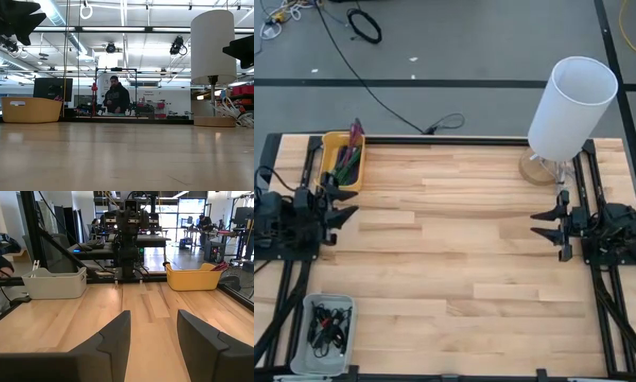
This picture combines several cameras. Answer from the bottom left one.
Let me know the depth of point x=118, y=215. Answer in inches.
about 21.5 inches
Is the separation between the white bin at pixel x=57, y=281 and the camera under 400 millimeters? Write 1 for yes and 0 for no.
0
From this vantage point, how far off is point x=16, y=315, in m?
about 0.504 meters
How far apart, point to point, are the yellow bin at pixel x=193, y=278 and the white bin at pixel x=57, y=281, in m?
about 0.478 meters
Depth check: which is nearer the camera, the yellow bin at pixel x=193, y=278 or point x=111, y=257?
the yellow bin at pixel x=193, y=278
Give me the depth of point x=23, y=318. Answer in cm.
about 49.2 centimeters
